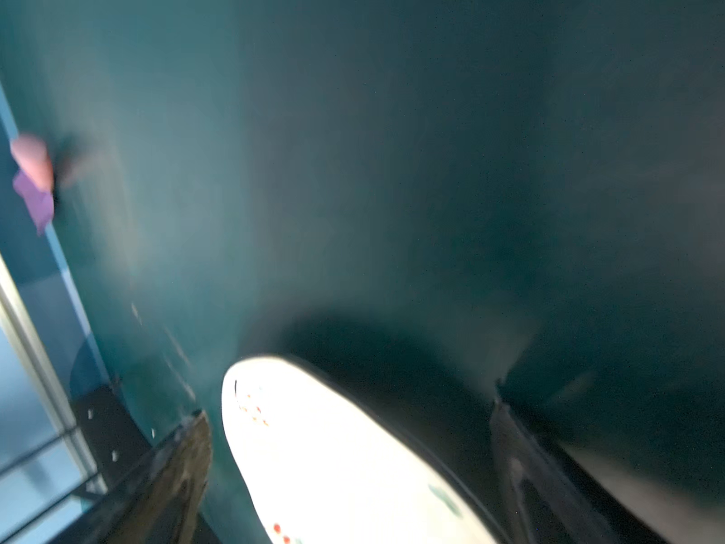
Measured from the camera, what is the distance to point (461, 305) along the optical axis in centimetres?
9.1

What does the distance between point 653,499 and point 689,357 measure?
0.04 m

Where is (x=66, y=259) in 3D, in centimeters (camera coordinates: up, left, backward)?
(2.0, 47.7, -45.7)

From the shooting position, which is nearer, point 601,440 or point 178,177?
point 601,440

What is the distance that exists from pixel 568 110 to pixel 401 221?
4.5cm

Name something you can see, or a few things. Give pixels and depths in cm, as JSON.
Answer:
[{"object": "cream plate", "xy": [329, 462], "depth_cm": 16.5}]

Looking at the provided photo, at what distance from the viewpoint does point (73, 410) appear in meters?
0.44

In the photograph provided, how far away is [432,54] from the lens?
72 millimetres

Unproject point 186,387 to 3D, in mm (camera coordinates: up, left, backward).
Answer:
(-104, 172, -292)

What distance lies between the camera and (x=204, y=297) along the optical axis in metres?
0.19

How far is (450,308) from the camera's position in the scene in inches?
3.67

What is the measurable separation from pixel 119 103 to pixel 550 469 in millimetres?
249

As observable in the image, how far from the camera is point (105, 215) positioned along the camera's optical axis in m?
0.26

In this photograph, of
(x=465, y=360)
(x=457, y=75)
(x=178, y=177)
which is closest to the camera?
(x=457, y=75)

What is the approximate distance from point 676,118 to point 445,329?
0.216ft

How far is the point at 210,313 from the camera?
0.646ft

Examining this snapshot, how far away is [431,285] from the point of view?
0.09 metres

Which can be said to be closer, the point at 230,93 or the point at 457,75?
the point at 457,75
